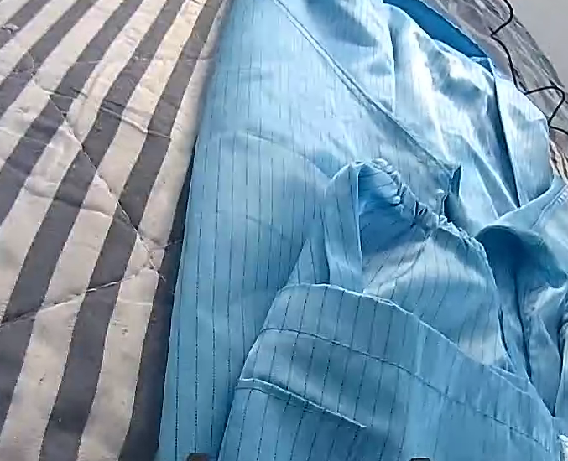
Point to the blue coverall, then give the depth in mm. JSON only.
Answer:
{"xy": [387, 330], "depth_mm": 150}

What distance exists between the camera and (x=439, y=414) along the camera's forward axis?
0.153 metres

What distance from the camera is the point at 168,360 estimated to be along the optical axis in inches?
5.65

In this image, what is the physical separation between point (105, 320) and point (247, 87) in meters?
0.134

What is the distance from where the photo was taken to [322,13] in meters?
0.360

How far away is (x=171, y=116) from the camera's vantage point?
21.7 cm

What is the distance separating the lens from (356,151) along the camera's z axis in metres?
0.252

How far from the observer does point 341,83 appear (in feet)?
0.949

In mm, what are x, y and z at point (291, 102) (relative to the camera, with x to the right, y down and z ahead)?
(3, -62, 246)

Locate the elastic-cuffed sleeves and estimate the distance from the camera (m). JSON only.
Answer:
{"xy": [387, 187], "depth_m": 0.216}

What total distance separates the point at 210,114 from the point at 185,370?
4.83 inches

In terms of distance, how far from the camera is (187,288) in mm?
159

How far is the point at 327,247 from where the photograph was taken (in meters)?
0.183

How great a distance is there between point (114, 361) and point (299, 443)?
0.057 metres

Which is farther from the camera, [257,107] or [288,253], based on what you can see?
[257,107]

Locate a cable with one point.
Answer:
(513, 71)

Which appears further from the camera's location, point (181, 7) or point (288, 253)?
point (181, 7)

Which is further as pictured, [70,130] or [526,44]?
[526,44]

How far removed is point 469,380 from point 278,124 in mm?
135

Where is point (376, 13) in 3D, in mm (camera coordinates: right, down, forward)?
(70, -177, 388)
